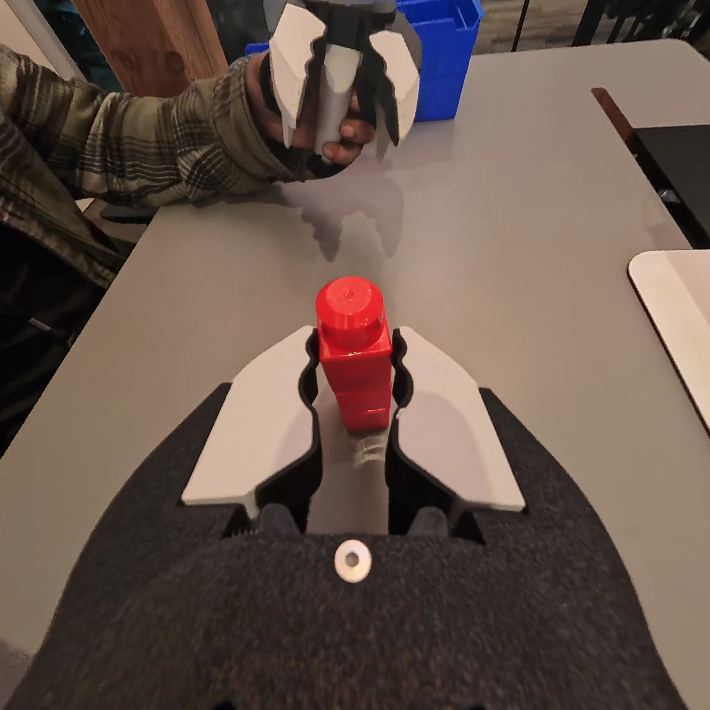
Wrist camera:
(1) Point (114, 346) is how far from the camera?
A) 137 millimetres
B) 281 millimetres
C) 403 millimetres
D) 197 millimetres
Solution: B
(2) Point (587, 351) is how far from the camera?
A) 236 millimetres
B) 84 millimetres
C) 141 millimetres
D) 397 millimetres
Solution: A
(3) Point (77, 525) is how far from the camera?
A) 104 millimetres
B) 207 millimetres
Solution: B
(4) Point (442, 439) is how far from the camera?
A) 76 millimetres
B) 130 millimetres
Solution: A
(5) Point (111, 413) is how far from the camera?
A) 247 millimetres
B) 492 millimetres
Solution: A
